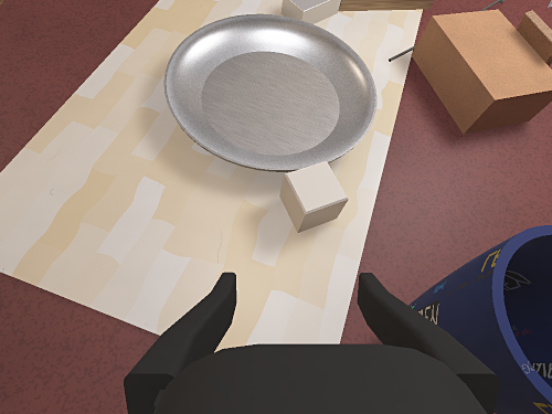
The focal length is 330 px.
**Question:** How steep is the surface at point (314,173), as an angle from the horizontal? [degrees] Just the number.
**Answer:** 0

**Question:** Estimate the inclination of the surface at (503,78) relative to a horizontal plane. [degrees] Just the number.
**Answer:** 0

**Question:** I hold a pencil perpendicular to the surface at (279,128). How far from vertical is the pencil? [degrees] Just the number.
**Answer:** 0

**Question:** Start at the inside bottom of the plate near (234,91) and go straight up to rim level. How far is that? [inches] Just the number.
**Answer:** 0.9

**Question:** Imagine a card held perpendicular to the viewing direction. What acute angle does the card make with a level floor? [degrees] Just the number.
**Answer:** 28

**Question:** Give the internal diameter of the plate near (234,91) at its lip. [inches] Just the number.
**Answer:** 7.9

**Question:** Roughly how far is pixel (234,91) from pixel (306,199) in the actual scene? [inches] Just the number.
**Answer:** 6.3

